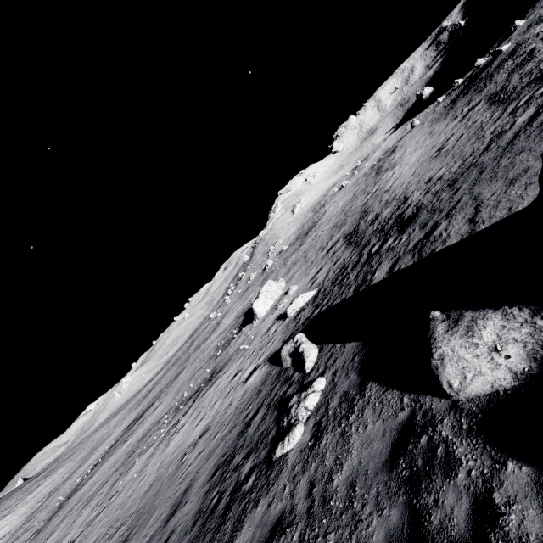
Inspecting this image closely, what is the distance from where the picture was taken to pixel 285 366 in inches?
571

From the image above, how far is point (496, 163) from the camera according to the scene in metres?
12.5

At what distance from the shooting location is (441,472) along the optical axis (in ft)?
15.0

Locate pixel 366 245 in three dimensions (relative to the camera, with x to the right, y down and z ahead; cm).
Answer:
(698, -189, 1984)

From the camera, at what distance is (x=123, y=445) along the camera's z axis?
33469mm

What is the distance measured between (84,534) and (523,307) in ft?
94.3

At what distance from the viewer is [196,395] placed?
2545cm

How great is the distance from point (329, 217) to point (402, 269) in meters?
40.3

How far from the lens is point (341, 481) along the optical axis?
242 inches

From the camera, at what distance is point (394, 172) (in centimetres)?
3478

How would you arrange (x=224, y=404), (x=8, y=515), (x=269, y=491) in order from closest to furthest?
(x=269, y=491) → (x=224, y=404) → (x=8, y=515)

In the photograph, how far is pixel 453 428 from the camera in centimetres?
492

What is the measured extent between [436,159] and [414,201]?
818cm

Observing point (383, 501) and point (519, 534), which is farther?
point (383, 501)

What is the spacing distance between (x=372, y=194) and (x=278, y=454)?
33.4m

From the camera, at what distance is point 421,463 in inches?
195

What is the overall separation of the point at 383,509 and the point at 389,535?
41 centimetres

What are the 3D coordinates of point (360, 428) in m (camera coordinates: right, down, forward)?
(2.24, 3.95, 6.85)

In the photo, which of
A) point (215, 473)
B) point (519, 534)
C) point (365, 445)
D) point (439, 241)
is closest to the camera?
point (519, 534)

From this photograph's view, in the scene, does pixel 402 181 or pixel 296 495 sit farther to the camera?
pixel 402 181

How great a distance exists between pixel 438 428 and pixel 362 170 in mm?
73558

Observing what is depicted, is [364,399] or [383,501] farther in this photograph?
[364,399]

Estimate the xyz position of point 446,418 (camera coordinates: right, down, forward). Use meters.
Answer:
(3.33, 2.80, 5.16)
